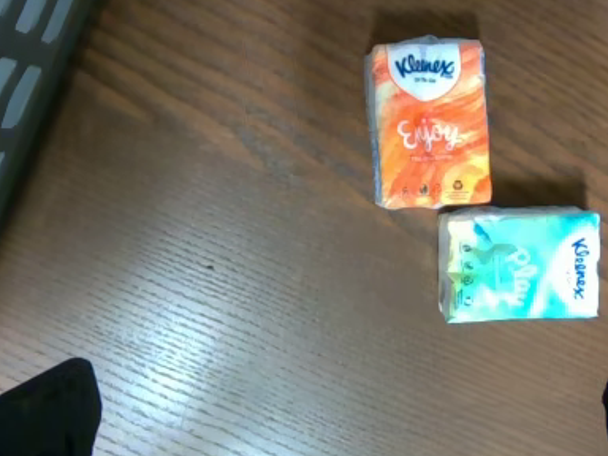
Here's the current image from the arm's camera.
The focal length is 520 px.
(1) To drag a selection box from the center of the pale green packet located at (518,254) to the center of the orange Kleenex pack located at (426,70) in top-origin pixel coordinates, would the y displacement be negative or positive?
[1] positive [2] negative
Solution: [2] negative
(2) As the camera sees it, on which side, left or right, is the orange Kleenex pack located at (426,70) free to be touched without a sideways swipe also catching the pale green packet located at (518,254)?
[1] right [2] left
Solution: [2] left
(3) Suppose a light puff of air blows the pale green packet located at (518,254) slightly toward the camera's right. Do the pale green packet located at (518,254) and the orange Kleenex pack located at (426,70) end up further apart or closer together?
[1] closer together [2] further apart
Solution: [2] further apart
